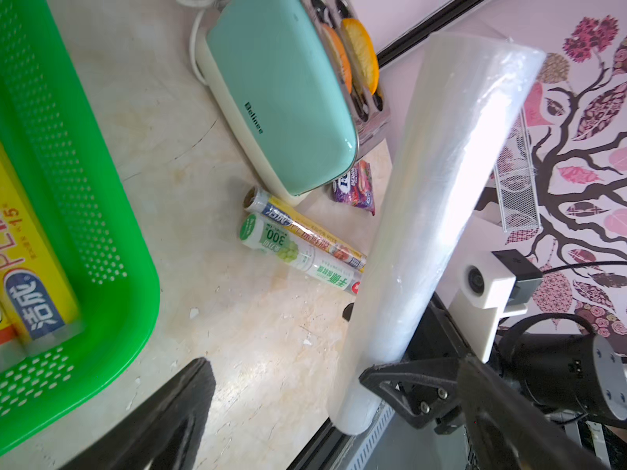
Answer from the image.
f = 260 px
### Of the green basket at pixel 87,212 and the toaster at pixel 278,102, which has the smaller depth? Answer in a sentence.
Between the green basket at pixel 87,212 and the toaster at pixel 278,102, the one closer to the camera is the green basket.

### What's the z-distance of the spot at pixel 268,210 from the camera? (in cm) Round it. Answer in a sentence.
The estimated depth of the spot at pixel 268,210 from the camera is 41cm.

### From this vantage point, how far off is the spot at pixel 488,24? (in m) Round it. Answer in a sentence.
The distance from the camera to the spot at pixel 488,24 is 0.64m.

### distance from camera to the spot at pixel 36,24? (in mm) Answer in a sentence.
The camera sees the spot at pixel 36,24 at a depth of 212mm.

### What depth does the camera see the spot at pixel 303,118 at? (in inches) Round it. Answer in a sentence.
Along the camera's viewing axis, the spot at pixel 303,118 is 14in out.

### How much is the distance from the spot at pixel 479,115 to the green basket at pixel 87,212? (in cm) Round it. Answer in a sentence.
The spot at pixel 479,115 and the green basket at pixel 87,212 sit about 30cm from each other.

